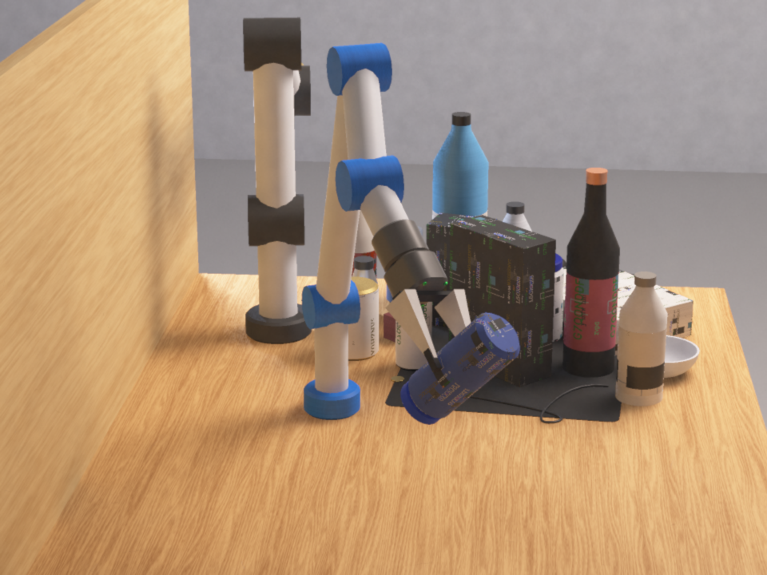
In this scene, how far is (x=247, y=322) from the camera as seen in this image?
2.642 meters

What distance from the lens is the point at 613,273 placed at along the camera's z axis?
245.6 centimetres

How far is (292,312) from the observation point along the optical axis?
2638 mm

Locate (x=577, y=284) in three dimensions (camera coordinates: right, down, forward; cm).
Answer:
(27.7, -0.4, 246.1)

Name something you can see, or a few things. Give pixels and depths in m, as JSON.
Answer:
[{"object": "bottle", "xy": [641, 344], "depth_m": 2.371}]

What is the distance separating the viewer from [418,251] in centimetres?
195.1

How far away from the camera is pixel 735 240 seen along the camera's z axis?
17.444 ft

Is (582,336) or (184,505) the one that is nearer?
(184,505)

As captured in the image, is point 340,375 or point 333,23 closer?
point 340,375

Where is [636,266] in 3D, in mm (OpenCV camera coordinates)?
(747, -63, 5089)

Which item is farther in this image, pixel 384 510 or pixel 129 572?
pixel 384 510

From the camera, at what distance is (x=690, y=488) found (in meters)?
2.163

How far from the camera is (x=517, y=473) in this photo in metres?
2.202

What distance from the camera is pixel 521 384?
8.086 ft

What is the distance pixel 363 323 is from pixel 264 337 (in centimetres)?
17.5

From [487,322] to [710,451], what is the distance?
0.535 metres

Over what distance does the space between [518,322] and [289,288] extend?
1.268ft

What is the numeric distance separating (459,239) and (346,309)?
10.20 inches
